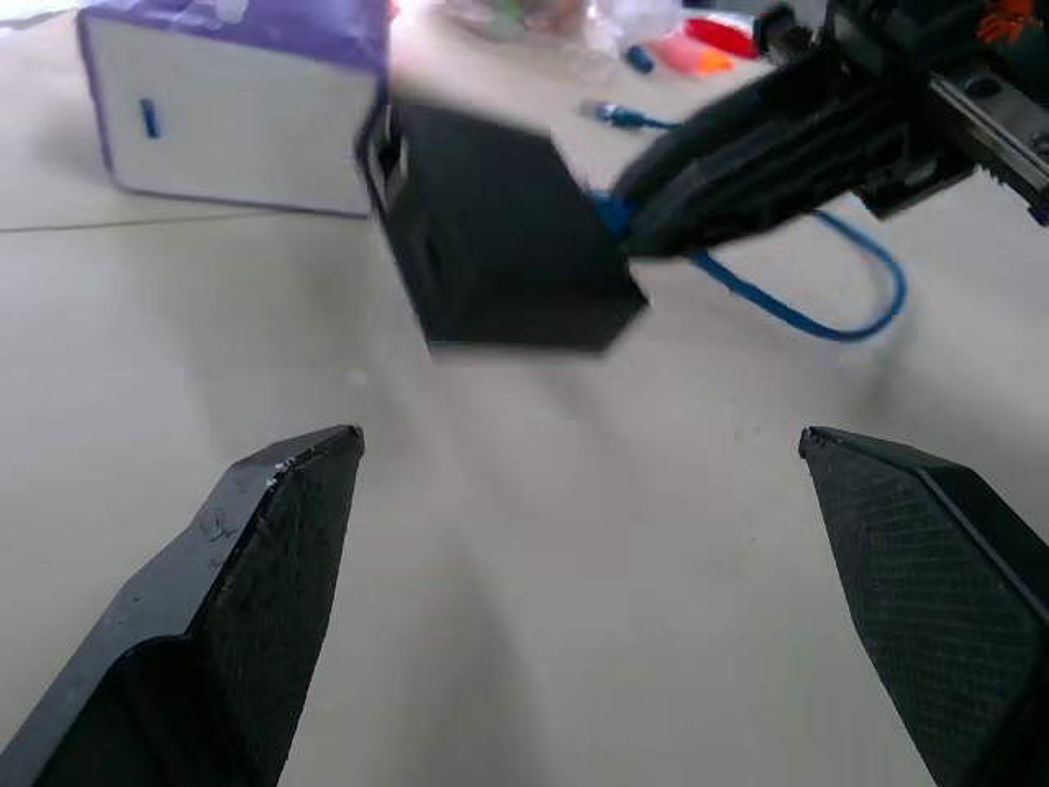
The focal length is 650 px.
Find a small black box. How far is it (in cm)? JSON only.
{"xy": [504, 250], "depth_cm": 12.4}
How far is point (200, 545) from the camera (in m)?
0.065
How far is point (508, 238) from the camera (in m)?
0.127
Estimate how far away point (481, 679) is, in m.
0.121
